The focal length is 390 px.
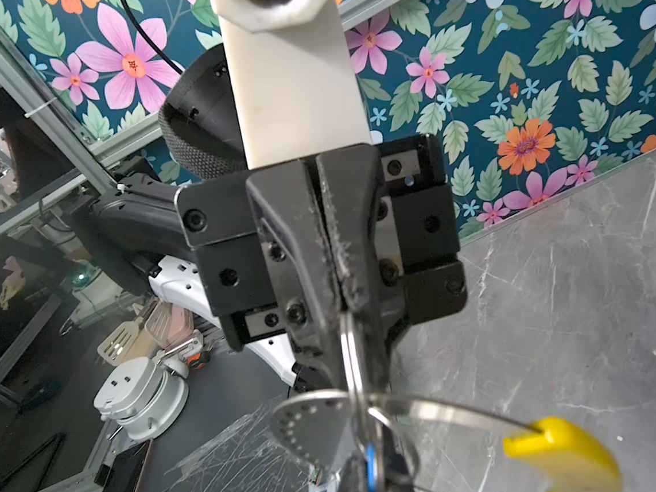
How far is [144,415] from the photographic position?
0.680 meters

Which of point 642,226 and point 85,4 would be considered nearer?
point 642,226

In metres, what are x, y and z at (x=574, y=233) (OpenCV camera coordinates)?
(0.381, -0.018, 0.556)

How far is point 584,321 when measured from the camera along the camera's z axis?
45.1 cm

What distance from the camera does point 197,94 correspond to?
21.1 centimetres

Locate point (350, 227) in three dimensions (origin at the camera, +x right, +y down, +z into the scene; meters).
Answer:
(0.007, -0.005, 0.100)

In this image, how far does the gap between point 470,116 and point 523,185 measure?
0.172 m

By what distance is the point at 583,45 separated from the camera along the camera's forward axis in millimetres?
581

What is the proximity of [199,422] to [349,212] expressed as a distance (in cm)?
66.9

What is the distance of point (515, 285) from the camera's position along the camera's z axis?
21.49 inches

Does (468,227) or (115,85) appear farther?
(468,227)

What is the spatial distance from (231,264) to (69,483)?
0.762 metres

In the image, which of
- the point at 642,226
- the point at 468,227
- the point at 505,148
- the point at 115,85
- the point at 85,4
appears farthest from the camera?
the point at 468,227

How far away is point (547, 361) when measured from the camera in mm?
440

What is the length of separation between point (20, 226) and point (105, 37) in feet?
1.287

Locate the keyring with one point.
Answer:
(450, 410)

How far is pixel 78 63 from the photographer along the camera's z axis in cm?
59.1

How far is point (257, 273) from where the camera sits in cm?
15.3

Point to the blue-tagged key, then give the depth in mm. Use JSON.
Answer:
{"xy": [372, 489], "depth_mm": 75}
